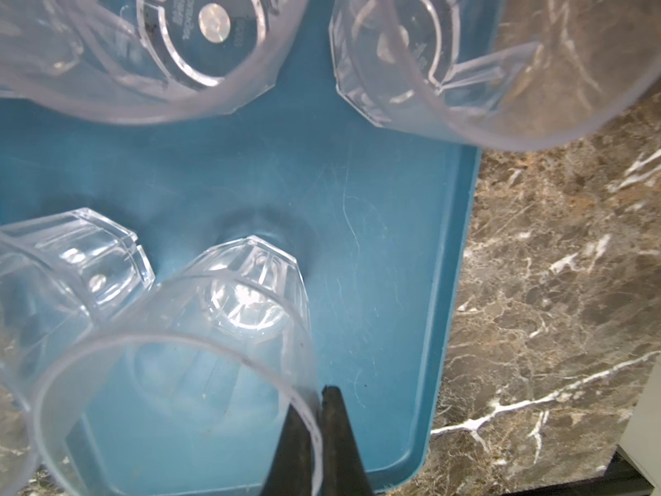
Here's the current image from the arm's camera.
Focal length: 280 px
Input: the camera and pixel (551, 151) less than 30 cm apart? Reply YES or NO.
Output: YES.
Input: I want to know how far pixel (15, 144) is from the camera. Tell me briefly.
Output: Looks like 12.7 cm.
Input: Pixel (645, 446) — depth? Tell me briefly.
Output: Pixel (645, 446) sits about 34.3 cm away.
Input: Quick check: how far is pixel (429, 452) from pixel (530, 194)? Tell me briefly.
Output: Estimated: 22.5 cm.
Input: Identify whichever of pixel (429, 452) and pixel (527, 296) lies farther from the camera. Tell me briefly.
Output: My answer is pixel (429, 452).
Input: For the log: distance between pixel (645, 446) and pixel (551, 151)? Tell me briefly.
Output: roughly 39.0 cm
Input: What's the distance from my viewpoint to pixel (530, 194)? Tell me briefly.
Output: It's roughly 18.5 cm from the lens.
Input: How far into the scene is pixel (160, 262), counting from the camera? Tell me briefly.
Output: About 15.7 cm from the camera.
